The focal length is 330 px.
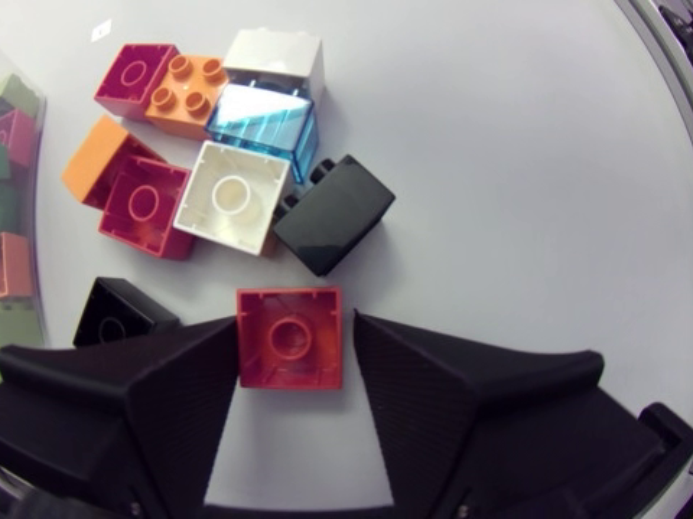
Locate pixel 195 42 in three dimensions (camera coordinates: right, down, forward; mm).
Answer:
(-72, -109, 124)

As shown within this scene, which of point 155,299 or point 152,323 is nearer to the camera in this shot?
point 152,323

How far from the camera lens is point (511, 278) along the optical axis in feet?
0.401

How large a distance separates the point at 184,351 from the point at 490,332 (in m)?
0.110

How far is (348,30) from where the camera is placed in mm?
128

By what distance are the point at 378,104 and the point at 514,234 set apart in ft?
0.255

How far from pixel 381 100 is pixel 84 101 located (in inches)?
6.24

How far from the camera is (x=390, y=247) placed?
0.121m

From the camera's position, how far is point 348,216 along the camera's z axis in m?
0.090

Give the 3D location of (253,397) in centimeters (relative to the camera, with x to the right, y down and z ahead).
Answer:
(-3.4, 5.4, 11.5)

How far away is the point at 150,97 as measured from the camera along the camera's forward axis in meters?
0.103

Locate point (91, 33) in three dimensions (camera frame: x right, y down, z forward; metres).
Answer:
(-0.159, -0.145, 0.124)

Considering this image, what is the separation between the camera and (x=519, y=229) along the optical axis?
12.4 centimetres

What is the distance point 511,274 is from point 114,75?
192 millimetres

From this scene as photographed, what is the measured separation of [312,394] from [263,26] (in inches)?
6.58

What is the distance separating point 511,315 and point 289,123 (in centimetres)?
11.1

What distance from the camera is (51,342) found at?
111 millimetres

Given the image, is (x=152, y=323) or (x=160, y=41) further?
(x=160, y=41)

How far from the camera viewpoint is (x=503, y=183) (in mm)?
125

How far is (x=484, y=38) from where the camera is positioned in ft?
0.429
